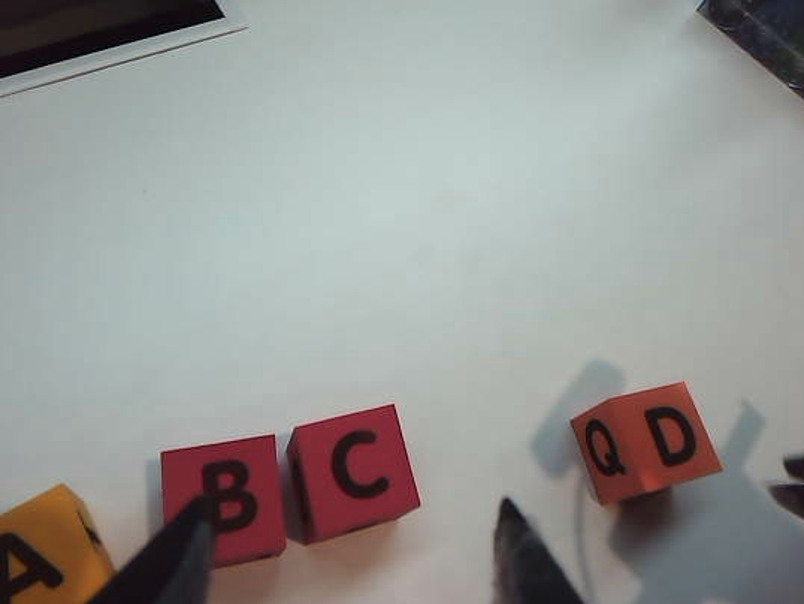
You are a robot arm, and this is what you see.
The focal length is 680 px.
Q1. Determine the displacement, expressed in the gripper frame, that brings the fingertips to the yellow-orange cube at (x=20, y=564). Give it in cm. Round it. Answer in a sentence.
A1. The fingertips will meet the yellow-orange cube at (x=20, y=564) after a gripper-frame move of 15 cm to the left, 16 cm down and 11 cm forward.

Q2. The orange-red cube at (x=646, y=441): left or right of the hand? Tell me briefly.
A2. Right!

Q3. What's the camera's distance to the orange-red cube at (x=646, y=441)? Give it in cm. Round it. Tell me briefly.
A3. Roughly 36 cm.

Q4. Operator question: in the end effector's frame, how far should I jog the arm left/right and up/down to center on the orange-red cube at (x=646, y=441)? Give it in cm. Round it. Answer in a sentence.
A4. Aligning the claw with the orange-red cube at (x=646, y=441) in the gripper's own frame takes 13 cm to the right and 19 cm down.

